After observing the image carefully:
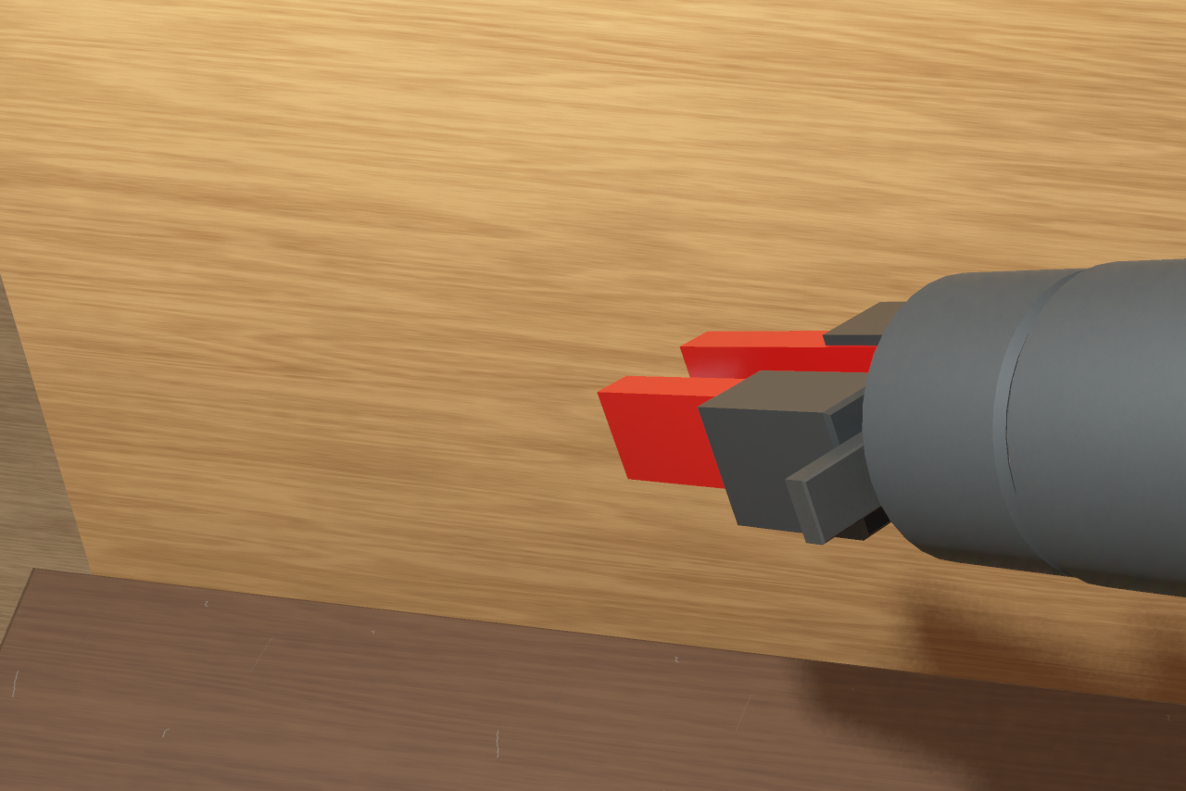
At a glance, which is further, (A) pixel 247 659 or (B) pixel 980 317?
(A) pixel 247 659

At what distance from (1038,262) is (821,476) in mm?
270

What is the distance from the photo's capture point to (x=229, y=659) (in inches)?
27.86

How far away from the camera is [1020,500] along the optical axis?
358mm

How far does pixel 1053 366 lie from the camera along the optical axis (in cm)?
35.0

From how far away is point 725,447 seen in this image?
0.426 m

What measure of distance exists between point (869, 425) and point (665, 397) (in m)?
0.079

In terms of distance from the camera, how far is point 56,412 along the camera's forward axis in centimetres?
75.7

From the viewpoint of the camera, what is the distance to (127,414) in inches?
29.60

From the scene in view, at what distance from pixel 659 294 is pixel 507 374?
73mm

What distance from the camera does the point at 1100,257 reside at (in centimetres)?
62.4

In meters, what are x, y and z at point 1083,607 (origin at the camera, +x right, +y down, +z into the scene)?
(0.191, 0.082, 0.756)

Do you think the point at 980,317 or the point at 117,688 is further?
the point at 117,688

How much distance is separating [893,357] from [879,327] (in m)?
0.054

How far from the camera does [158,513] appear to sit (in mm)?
796

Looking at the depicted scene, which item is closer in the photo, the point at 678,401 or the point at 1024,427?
the point at 1024,427

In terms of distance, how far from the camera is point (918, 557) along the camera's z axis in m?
0.748

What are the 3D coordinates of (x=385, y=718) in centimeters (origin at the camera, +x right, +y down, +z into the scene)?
(-7.4, 11.5, 69.1)

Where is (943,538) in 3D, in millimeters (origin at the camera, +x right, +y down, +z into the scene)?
(70, 29, 386)

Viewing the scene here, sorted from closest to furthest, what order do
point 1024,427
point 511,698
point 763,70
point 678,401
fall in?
point 1024,427
point 678,401
point 763,70
point 511,698

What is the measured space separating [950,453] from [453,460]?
0.394 m

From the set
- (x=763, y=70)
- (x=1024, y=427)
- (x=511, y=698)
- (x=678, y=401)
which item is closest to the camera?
(x=1024, y=427)
